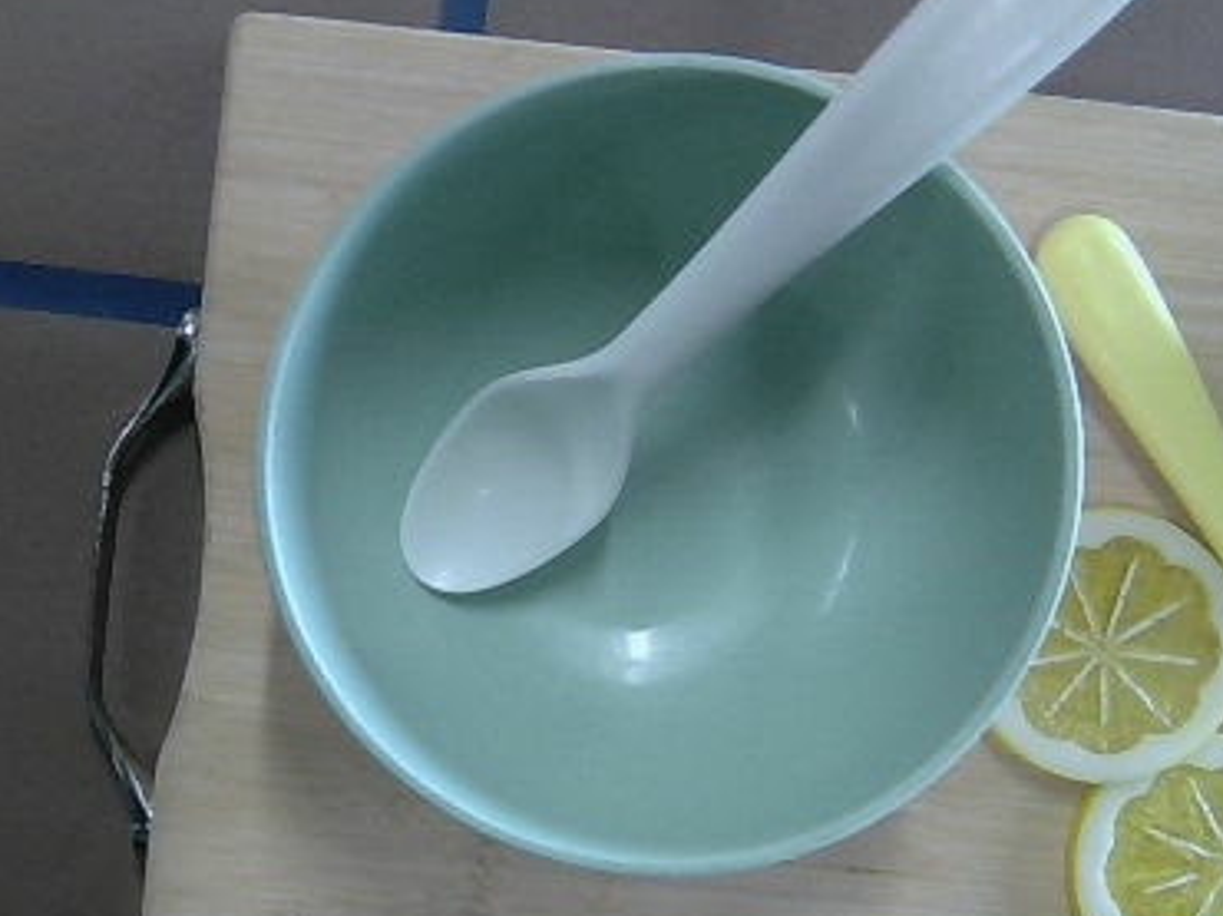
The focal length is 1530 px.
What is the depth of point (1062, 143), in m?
0.323
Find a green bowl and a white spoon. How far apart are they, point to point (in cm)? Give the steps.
Green bowl: at (801, 616), depth ≈ 29.3 cm
White spoon: at (520, 474), depth ≈ 29.0 cm
Offset in the image plane ≈ 6.0 cm
Depth offset = 29.3 - 29.0 = 0.3 cm
Straight-line distance = √(offset in the image plane² + depth offset²) = √(6.0² + 0.3²) = 6.0 cm
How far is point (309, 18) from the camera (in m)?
0.319
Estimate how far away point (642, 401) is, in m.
0.273
